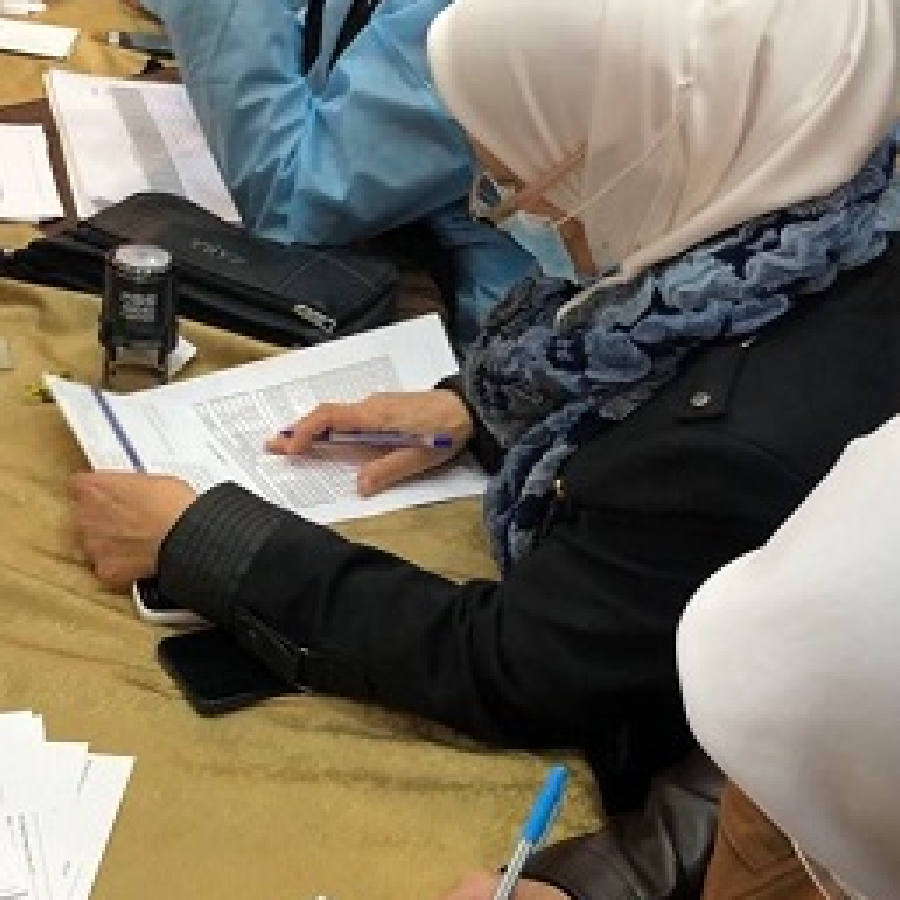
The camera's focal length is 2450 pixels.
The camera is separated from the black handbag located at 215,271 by 1.67 meters.
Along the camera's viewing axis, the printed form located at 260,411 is 1.56 meters out.
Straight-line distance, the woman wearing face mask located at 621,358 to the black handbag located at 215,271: 0.43 meters.
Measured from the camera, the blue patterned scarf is 1.32 meters away.
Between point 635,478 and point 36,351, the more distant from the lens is point 36,351.
